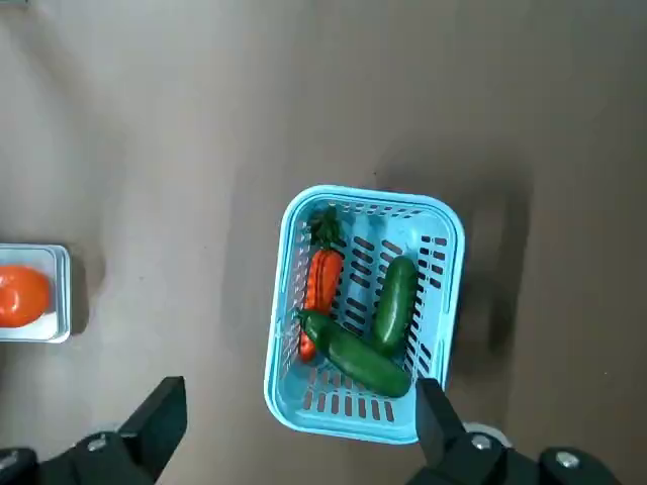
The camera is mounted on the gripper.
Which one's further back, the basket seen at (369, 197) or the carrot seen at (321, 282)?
The carrot.
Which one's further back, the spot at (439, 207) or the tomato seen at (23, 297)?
The tomato seen at (23, 297).
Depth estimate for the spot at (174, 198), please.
587mm.
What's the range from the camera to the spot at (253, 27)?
571mm.
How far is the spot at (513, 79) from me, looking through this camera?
555mm.
